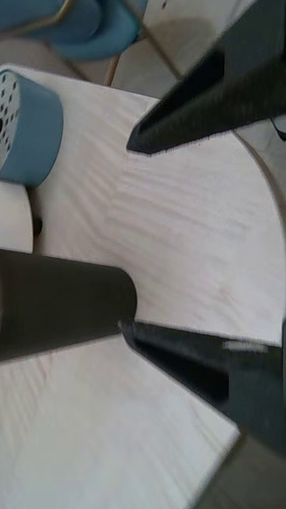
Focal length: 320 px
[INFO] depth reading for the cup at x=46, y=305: 8.7 in.
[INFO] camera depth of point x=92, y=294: 10.0 in.
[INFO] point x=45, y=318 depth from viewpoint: 8.7 in.
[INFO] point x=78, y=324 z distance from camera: 9.6 in.
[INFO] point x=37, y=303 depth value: 8.6 in.
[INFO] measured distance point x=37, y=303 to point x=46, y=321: 0.6 in.
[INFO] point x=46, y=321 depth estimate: 8.8 in.
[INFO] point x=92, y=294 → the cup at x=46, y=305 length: 1.7 in.
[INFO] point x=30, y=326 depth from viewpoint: 8.4 in.
